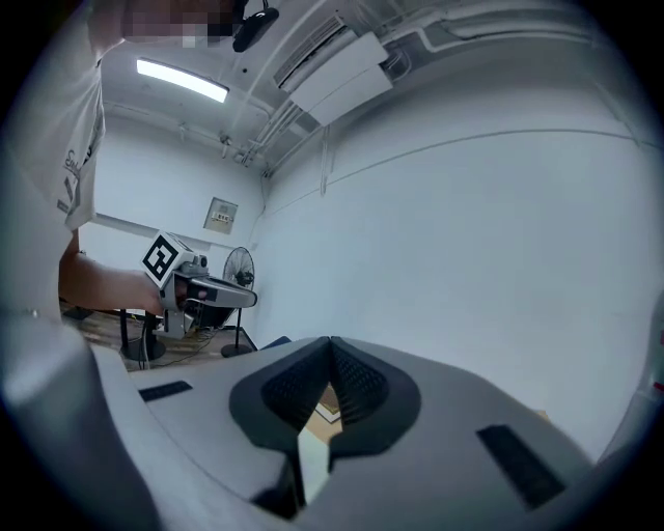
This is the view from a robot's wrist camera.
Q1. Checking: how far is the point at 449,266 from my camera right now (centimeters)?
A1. 66.8 centimeters.

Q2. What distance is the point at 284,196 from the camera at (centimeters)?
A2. 214.2 centimeters.

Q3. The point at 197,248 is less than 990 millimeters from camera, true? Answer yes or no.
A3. No.

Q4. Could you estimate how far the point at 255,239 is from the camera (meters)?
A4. 2.629 meters.

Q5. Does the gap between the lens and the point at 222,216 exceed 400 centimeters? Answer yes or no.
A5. No.

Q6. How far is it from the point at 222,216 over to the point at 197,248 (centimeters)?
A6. 68.5 centimeters.

